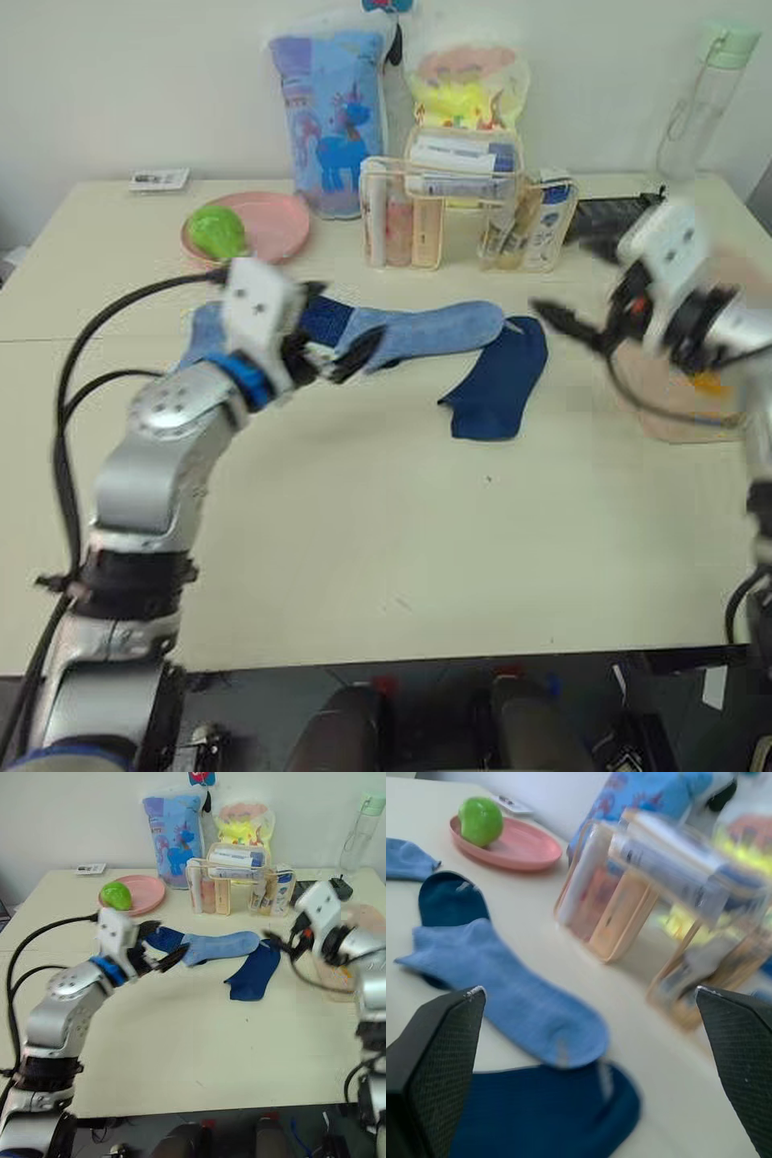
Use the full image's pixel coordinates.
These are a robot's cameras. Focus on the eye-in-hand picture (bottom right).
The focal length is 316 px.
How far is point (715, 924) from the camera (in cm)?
27.6
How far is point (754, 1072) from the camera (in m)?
0.073
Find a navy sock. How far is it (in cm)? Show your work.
Pixel: (452, 897)
Edge pixels: (418, 903), (481, 893)
Apparent size = √((481 - 418)² + (903 - 893)²) = 64 px
True size ≈ 7.9 cm
Distance = focal length × true size / apparent size = 316 × 7.9 / 64 = 39.0 cm
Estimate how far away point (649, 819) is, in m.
0.302
